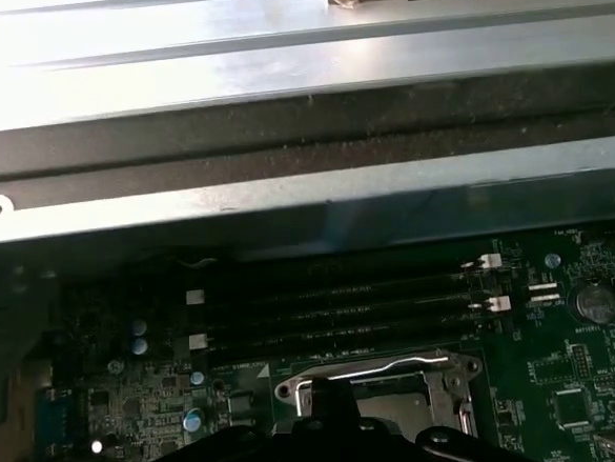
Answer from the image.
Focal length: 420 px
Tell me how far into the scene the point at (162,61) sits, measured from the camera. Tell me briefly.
10.2 in from the camera.
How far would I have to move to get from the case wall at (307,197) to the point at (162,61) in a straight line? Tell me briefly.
About 9.3 in.
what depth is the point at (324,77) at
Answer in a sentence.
The camera is 10.1 in from the point at (324,77).
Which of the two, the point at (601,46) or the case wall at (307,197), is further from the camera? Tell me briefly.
The point at (601,46), I'd say.
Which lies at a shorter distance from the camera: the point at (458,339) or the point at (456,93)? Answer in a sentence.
It looks like the point at (456,93) is nearer.
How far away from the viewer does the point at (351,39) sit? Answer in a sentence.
I'd estimate 10.3 in.
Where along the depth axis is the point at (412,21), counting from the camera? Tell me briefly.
Looks like 10.4 in.
